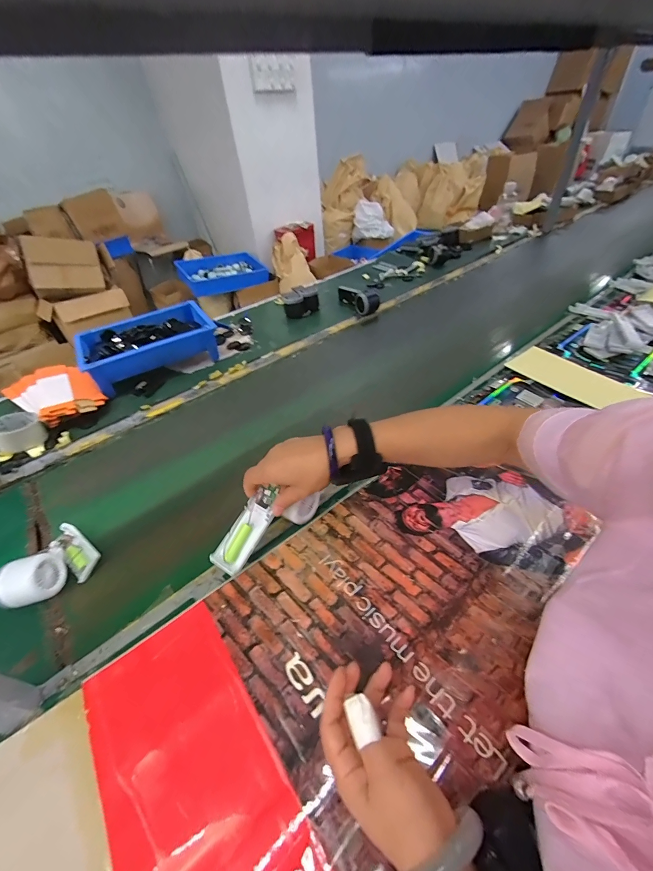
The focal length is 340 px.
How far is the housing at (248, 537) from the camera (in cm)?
43.3
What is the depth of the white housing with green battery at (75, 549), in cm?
49.7
